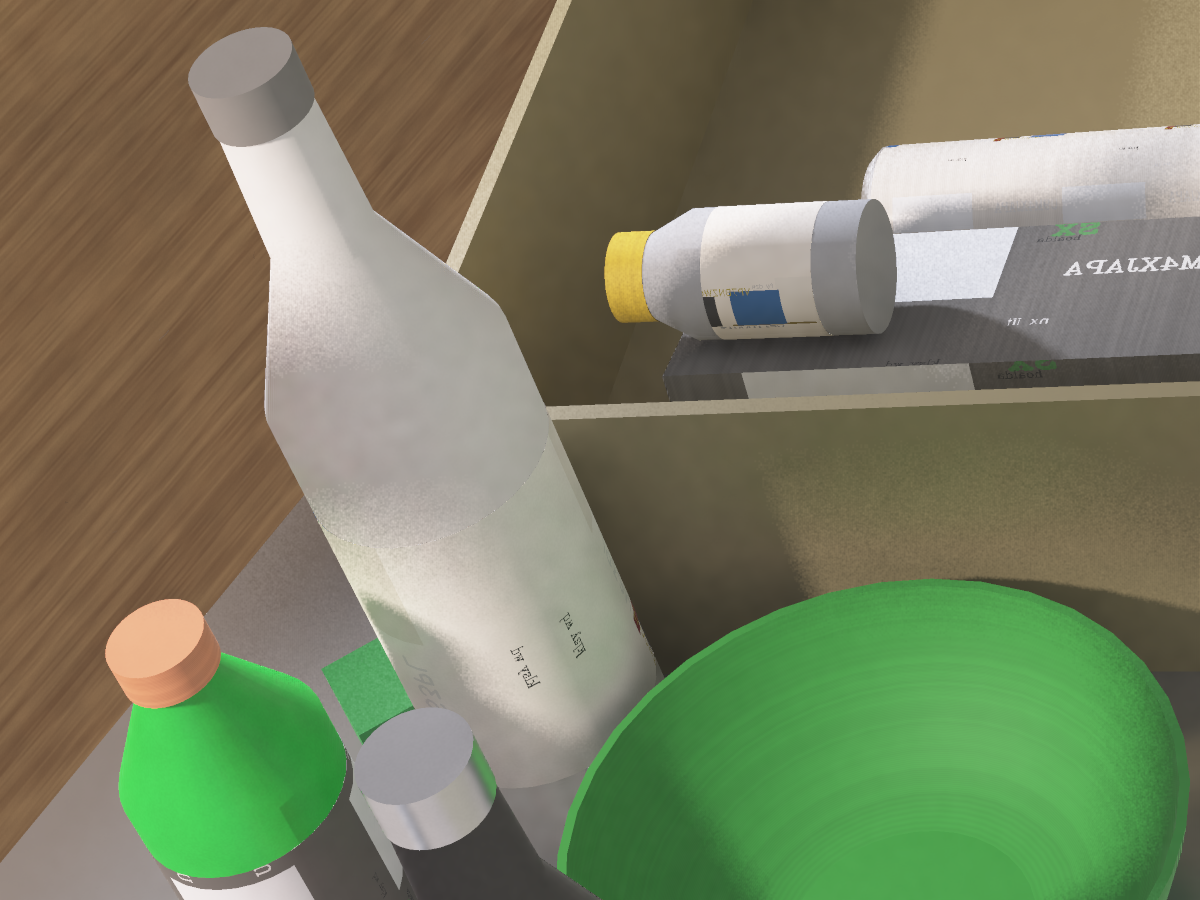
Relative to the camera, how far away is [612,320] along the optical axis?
1.230 metres

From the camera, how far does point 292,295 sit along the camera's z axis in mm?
940

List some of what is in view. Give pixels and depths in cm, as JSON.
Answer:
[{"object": "bottle", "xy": [759, 271], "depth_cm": 106.8}]

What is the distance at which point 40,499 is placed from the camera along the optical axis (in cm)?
142.1

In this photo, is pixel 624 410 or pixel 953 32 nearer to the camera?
pixel 624 410

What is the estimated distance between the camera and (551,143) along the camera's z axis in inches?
46.62

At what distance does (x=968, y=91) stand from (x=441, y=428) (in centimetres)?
40.9

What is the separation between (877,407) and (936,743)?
0.113 m

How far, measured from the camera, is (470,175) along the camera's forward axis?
1.609 m

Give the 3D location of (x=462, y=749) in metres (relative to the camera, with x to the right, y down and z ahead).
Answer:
(-0.032, 0.071, 0.792)

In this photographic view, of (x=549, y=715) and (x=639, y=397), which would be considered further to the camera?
(x=639, y=397)

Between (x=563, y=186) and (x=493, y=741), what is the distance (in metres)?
0.244

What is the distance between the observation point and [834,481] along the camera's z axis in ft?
3.376

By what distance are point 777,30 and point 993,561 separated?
15.04 inches

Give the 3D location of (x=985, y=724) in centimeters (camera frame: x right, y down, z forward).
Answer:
(11.9, 8.4, 103.3)

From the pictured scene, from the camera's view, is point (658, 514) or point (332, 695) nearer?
point (658, 514)

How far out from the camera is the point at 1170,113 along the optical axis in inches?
48.93

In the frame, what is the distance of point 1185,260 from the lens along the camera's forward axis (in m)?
1.071
